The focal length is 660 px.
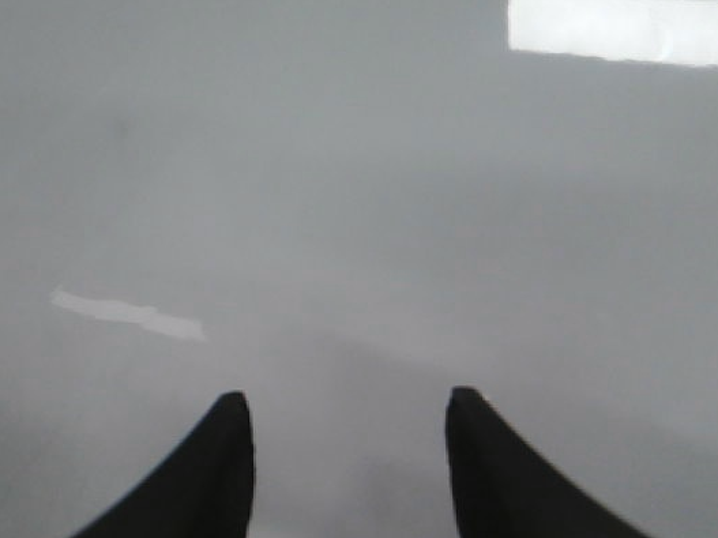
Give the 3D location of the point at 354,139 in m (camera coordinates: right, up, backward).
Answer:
(-0.001, 0.039, -0.199)

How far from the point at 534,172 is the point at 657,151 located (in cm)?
3.1

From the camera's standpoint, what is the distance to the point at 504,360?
184 mm

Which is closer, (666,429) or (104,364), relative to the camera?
(666,429)

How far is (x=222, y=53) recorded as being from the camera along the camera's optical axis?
0.214 metres

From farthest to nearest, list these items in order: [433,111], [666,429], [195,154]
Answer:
[195,154], [433,111], [666,429]

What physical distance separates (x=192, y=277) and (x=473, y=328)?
0.091m

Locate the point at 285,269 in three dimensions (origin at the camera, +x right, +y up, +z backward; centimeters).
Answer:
(-2.3, 0.0, -20.5)

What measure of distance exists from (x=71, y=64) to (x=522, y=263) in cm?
16.8

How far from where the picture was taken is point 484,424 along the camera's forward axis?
0.340 feet

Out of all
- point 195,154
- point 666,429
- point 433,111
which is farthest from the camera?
point 195,154

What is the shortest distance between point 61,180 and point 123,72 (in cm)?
4.3

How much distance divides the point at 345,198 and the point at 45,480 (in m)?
0.138

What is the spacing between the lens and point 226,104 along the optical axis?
0.699 feet

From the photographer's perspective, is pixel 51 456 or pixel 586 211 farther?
pixel 51 456

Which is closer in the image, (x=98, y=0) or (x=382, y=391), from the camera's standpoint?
(x=382, y=391)

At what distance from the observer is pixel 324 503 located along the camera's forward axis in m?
0.197

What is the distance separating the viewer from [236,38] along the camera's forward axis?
21.3cm

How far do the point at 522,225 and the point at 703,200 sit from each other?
4.5 cm

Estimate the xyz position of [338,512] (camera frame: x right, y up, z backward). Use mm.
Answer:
(-6, -71, -195)

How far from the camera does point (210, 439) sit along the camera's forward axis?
9.6cm

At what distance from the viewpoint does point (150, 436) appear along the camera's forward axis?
0.215m

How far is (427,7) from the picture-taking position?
0.637 feet
